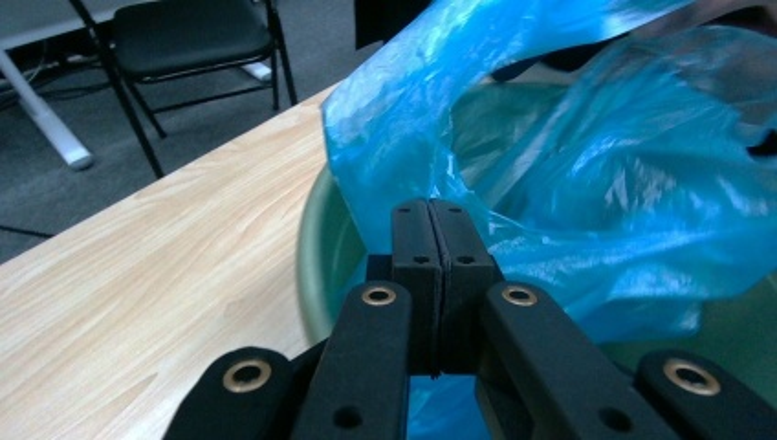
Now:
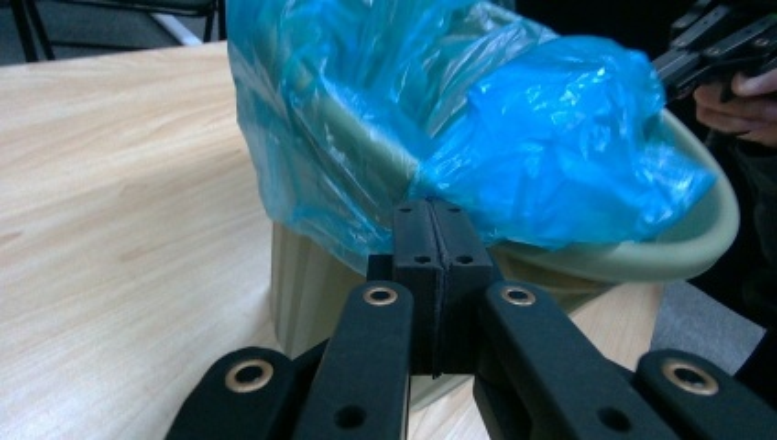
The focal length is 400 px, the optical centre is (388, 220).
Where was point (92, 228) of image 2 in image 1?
[208, 357]
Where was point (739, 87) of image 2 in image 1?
out of view
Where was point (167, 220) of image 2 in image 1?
[267, 335]
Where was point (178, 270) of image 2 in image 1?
hidden
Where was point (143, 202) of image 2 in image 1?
[244, 319]
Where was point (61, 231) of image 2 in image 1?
[185, 366]
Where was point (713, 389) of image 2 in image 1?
on the gripper
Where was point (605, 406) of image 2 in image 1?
on the gripper
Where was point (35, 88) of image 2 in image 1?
[144, 217]
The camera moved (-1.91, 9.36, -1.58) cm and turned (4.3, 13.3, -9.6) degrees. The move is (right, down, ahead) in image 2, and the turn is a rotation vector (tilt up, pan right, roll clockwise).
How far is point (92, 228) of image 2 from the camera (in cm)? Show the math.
In image 1: (208, 357)
Lens distortion: small
With the camera's turn undone = (208, 357) rotated by (-4.3, -13.3, 9.6) degrees = (44, 369)
Parallax in y = 369 - 228 = 141 px
Pixels from centre = 369 - 220 = 149 px
Depth = (focal length * move down - pixels from centre * move ahead) / parallax = (400 * 9.36 - 149 * (-1.58)) / 141 = (3744 - (-235.42)) / 141 = 3979.42 / 141 = 28.2 cm
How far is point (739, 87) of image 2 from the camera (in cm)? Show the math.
In image 1: out of view, so can't triangulate
Estimated depth ≈ 25.9 cm
